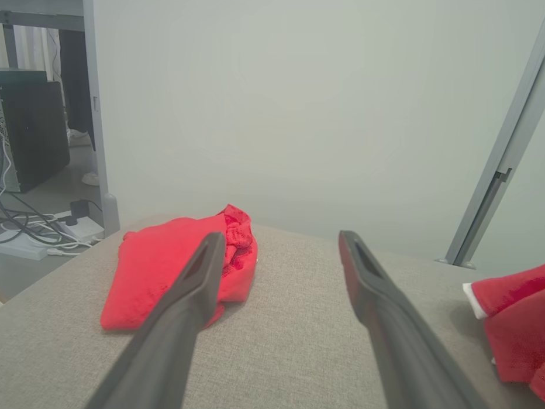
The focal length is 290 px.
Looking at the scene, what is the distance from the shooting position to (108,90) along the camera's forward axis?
2.375 ft

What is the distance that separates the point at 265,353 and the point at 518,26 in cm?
75.0

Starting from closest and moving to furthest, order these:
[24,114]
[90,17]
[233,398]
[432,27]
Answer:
[233,398] → [432,27] → [90,17] → [24,114]

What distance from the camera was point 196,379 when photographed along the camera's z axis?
0.765 feet

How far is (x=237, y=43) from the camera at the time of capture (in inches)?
24.99

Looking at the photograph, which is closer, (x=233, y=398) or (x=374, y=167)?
(x=233, y=398)

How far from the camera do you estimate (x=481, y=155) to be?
63.1cm

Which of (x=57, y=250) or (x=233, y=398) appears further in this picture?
(x=57, y=250)

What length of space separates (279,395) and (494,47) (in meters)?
0.73

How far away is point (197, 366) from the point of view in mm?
243

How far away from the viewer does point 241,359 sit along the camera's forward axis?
251mm

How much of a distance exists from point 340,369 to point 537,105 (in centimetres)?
70.8

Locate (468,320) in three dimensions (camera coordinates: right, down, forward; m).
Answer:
(0.226, 0.135, 0.322)

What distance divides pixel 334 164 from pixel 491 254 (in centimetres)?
47.4

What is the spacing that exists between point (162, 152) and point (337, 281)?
58.7cm

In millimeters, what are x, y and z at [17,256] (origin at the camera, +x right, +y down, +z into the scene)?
(-840, 172, 961)

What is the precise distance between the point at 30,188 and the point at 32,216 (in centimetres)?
36.0

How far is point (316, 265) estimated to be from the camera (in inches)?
15.71

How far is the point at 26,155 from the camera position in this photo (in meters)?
1.32

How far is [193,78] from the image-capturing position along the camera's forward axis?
2.224 feet

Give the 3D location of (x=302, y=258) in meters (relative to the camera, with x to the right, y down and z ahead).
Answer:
(0.042, 0.077, 0.414)

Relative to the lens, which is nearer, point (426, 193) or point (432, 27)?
point (432, 27)

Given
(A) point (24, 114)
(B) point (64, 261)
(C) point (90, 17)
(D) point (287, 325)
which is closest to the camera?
(D) point (287, 325)
